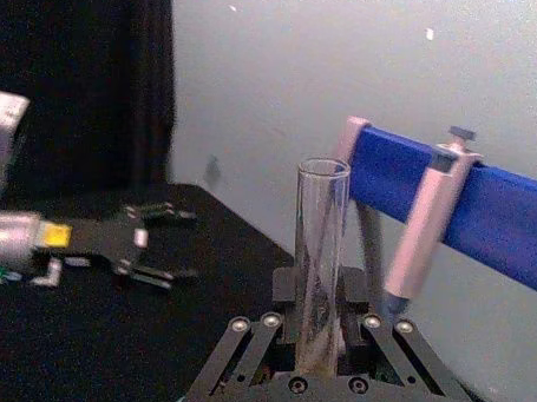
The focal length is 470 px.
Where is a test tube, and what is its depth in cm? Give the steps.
Pixel: (319, 334)
Opposite edges: (295, 265), (338, 267)
Size in the image = sqrt((338 - 295)**2 + (267 - 265)**2) = 43 px
Actual size ~ 1.3 cm
Depth = focal length * actual size / size in the image = 470 * 1.3 / 43 = 14.2 cm
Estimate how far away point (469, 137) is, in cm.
34.5
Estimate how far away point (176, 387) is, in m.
0.461
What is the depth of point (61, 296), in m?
0.588
